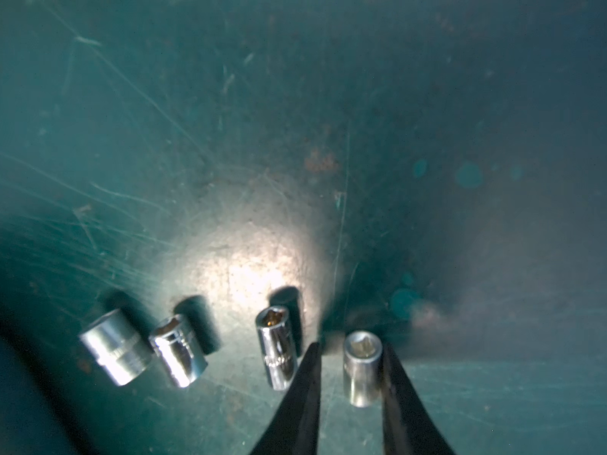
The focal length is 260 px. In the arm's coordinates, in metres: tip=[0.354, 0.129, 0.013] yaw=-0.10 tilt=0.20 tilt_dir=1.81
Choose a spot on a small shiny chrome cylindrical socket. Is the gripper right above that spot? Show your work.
Small shiny chrome cylindrical socket: at (362, 345)
Going straight down, the gripper lands at: (343, 368)
Offset right in the image ≈ 0.007 m
Offset up in the image ≈ 0.013 m
Image right, in the arm's axes = (cos(yaw), sin(yaw)) = (cos(-0.10), sin(-0.10)) = (0.995, -0.100)
Image up, in the arm's axes = (-sin(yaw), cos(yaw)) = (0.100, 0.995)
Move = offset right · image right + offset up · image up = 0.007 · (0.995, -0.100) + 0.013 · (0.100, 0.995) = (0.008, 0.012) m
Goal = tip + move = (0.354, 0.129) + (0.008, 0.012) = (0.362, 0.141) m
Distance to move = √(0.008² + 0.012²) = 0.014 m
Lined up (within 0.02 m)? 0.014 < 0.02, so yes
